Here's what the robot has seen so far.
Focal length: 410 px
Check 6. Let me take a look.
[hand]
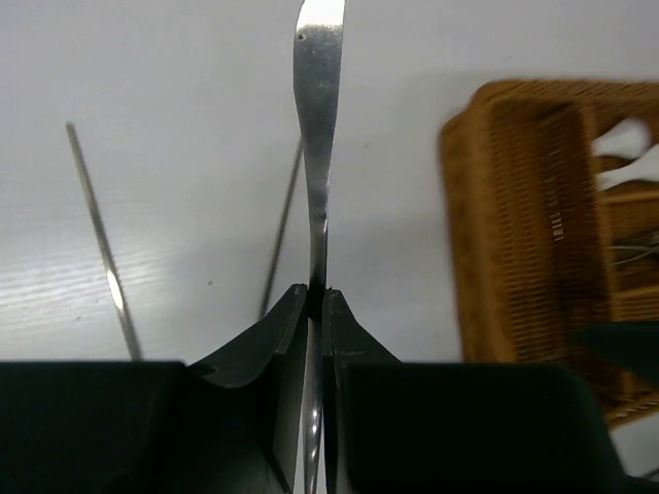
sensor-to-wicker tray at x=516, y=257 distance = 15 in
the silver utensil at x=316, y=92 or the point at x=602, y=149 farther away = The point at x=602, y=149
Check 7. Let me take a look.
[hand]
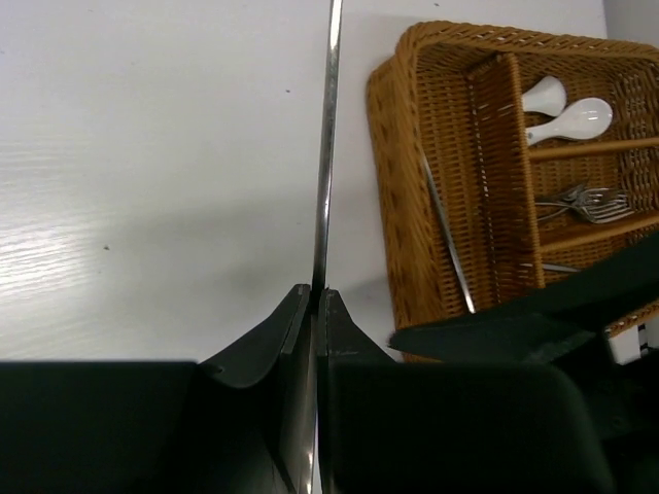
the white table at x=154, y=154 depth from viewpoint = 10 in
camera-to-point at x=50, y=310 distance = 9 in
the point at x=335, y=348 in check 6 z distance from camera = 3 in
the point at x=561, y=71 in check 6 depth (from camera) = 16 in
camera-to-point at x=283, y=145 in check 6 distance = 12 in
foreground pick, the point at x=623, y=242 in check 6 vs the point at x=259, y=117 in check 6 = The point at x=259, y=117 in check 6
